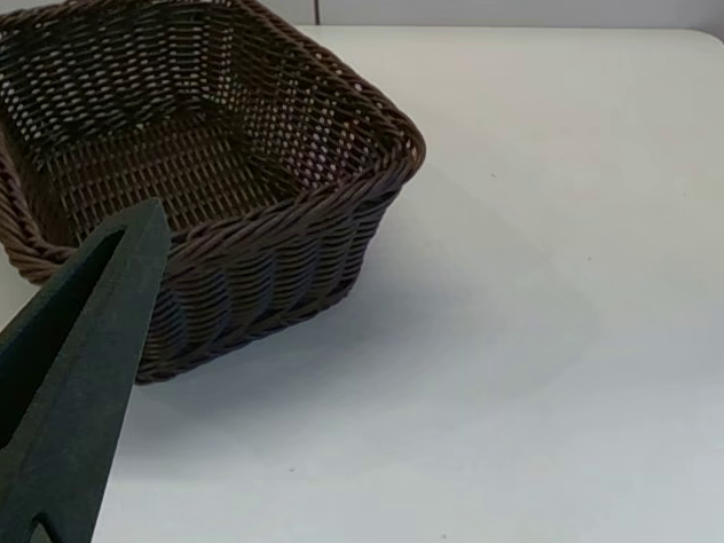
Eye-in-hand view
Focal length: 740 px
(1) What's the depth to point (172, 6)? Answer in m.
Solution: 0.510
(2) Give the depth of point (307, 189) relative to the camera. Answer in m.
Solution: 0.457
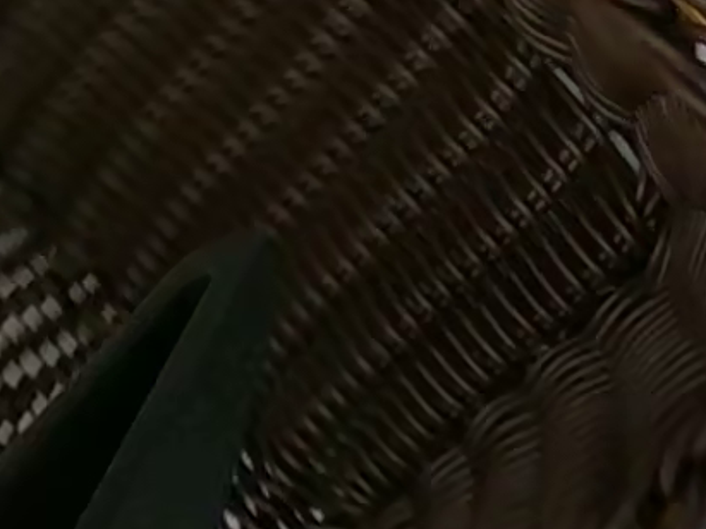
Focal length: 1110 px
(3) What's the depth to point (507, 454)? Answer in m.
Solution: 0.266
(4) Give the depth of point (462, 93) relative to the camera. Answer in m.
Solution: 0.271
